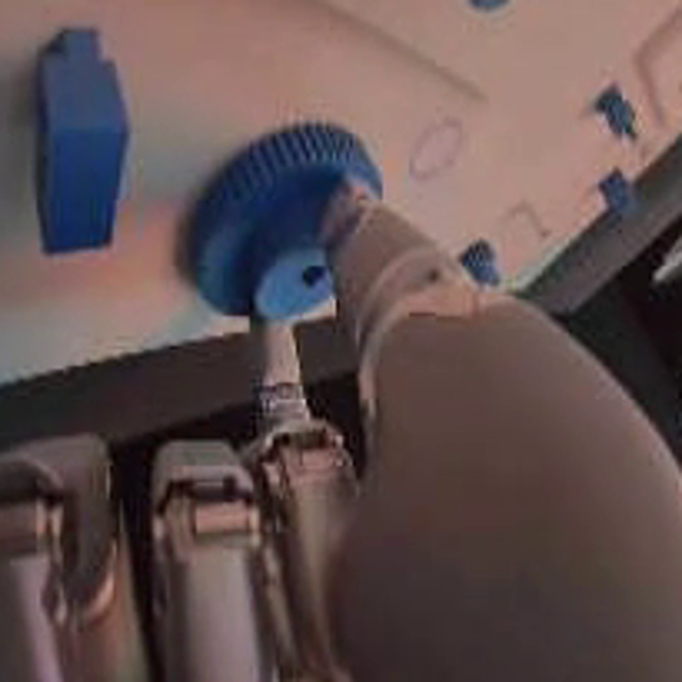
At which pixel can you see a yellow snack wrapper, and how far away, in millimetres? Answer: Not in frame.
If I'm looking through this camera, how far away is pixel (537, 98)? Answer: 160 millimetres.
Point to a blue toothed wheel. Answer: (281, 217)
